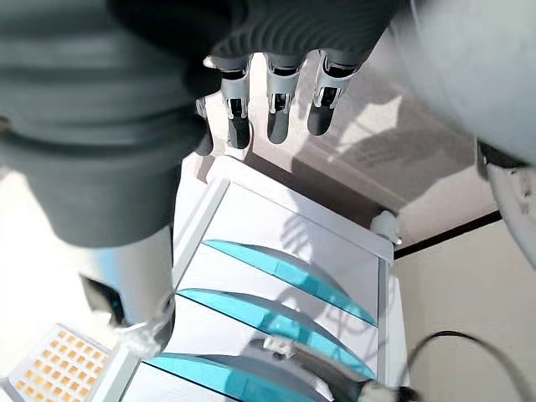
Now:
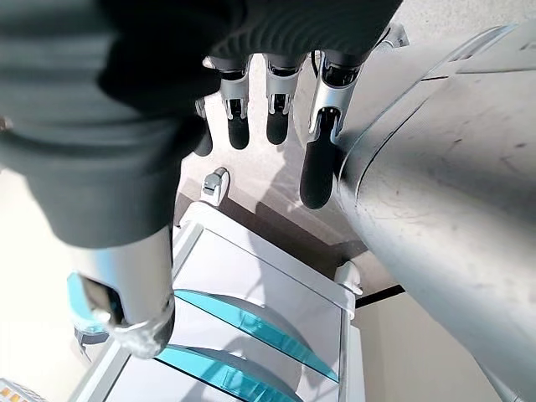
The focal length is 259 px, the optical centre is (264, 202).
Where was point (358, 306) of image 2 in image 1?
[396, 257]
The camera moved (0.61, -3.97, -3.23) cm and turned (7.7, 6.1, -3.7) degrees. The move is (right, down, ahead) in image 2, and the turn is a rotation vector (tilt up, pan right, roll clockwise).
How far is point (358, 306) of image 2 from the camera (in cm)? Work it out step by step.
Same point in image 1: (396, 257)
Lens distortion: small
Corrected for the turn = (396, 257) rotated by (-7.7, -6.1, 3.7) degrees = (363, 299)
Shift in y = 299 - 306 = -7 px, too small to triangulate
Estimated depth ≈ 106.4 cm
